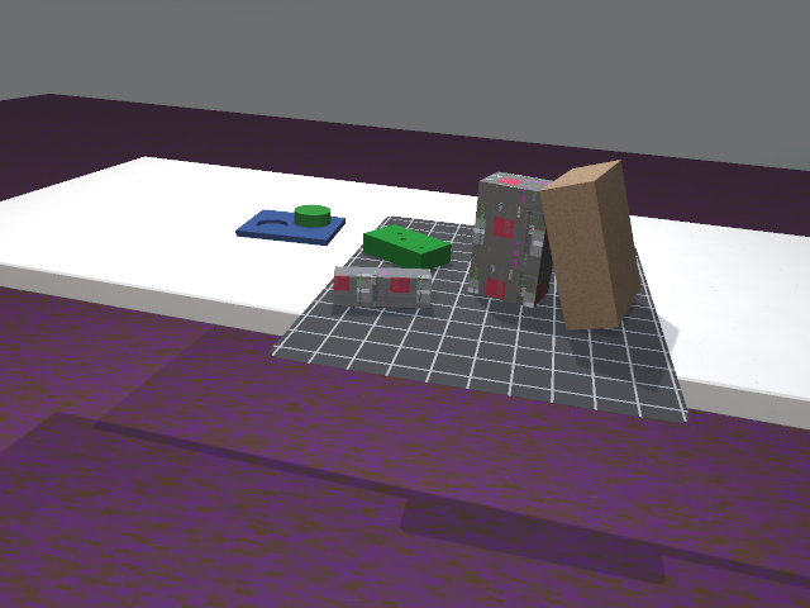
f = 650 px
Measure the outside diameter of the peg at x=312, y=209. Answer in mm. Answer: 47
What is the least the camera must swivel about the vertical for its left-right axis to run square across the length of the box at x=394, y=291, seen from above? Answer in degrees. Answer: 85
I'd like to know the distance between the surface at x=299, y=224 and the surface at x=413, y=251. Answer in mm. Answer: 186
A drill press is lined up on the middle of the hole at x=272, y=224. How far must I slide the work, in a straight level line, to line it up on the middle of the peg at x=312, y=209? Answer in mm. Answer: 53
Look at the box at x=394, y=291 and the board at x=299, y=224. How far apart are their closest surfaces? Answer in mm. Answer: 151
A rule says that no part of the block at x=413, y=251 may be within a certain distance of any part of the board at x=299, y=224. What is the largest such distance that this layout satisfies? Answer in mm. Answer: 47
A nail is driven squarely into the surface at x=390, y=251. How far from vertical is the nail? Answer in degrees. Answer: 89
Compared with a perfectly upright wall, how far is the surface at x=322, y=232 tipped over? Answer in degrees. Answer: 87
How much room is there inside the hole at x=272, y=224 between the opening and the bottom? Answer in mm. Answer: 5
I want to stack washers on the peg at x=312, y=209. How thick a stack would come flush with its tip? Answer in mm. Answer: 16
